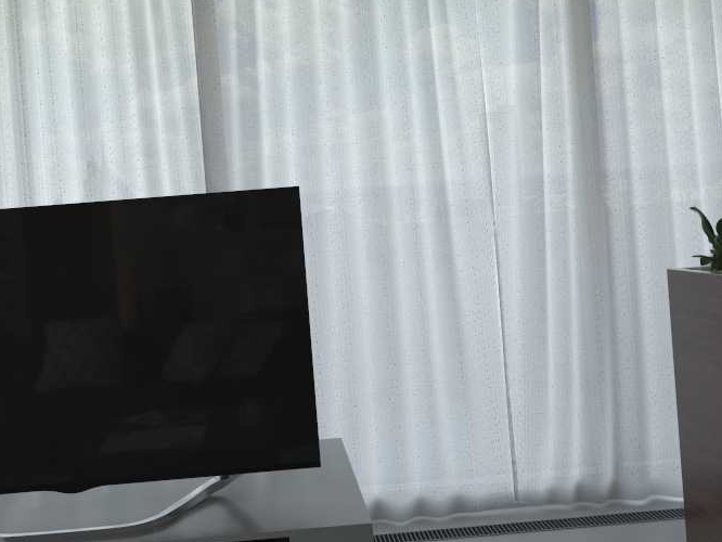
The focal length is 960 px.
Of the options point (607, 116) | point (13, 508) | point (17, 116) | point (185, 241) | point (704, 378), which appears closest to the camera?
point (185, 241)

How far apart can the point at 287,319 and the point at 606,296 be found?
1833 mm

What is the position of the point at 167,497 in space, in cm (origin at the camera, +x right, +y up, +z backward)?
(-51, -60, -253)

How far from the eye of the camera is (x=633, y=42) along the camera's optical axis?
3.82m

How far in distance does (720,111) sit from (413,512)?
196cm

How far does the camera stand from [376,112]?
3664 mm

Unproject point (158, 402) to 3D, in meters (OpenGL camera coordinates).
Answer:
(-0.50, -0.33, -2.36)

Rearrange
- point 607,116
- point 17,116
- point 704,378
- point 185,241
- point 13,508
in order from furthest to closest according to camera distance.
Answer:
point 607,116 > point 17,116 > point 704,378 > point 13,508 > point 185,241

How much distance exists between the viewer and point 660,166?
12.4 ft

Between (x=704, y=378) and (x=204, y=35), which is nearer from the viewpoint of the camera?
(x=704, y=378)

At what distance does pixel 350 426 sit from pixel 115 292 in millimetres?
1614

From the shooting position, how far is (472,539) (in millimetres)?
3565

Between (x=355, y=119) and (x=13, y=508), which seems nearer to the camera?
(x=13, y=508)

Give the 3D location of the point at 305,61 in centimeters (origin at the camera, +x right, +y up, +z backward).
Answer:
(-21, 80, -363)

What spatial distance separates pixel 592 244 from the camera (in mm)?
3794

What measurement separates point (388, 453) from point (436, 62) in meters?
1.54

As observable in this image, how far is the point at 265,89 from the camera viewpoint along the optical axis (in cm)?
369

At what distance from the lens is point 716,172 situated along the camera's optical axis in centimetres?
383

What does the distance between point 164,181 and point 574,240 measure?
64.1 inches

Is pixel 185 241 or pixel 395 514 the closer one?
pixel 185 241

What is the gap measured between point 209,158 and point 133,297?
1.40 meters

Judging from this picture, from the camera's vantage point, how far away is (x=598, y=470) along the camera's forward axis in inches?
151

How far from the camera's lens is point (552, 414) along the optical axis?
3.86m
